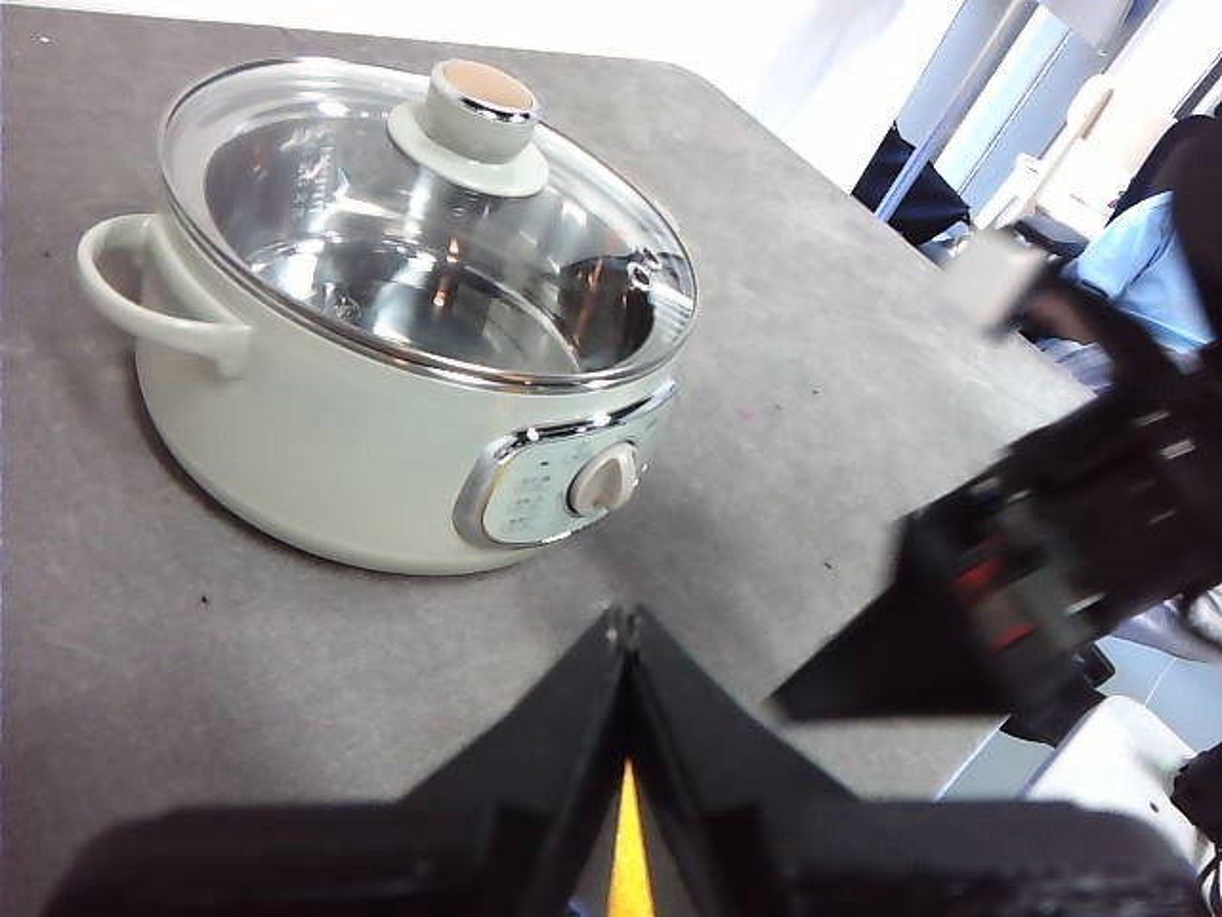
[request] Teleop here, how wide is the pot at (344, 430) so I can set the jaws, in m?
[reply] 0.229 metres
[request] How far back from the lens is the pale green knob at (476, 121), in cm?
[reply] 34.6 centimetres
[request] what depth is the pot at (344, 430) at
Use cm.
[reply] 32.8 centimetres
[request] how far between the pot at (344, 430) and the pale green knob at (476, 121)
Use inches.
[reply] 5.3 inches
